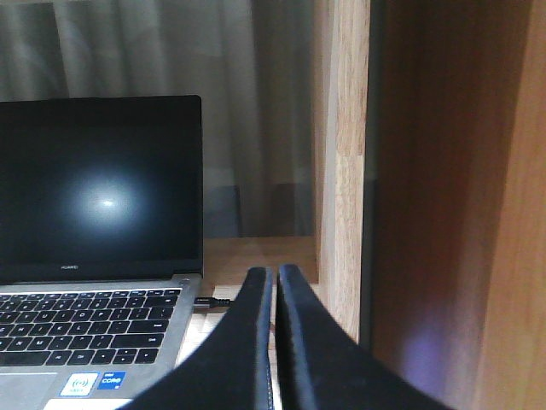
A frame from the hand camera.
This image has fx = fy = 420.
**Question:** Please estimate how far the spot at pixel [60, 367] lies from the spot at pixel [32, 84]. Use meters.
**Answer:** About 0.434 m.

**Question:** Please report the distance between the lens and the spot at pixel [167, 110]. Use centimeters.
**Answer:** About 51.7 cm.

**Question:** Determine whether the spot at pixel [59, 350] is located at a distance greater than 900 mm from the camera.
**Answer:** No.

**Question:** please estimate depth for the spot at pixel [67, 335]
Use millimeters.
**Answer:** About 401 mm.

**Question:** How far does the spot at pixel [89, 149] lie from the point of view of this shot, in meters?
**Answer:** About 0.513 m.

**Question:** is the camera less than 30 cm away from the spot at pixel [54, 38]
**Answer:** No.

